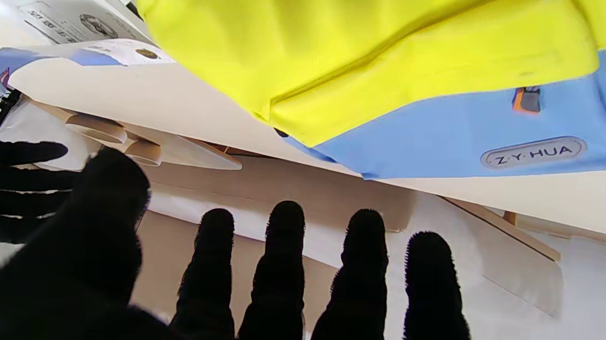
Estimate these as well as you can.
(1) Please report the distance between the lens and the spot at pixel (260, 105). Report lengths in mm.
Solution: 286 mm
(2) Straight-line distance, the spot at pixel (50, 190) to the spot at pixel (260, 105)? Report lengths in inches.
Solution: 8.3 in
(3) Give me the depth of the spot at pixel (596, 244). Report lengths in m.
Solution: 0.563 m
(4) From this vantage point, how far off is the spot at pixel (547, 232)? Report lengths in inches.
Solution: 22.7 in
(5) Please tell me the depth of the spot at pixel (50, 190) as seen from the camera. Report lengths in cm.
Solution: 25.7 cm
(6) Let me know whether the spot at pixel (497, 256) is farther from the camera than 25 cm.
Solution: Yes
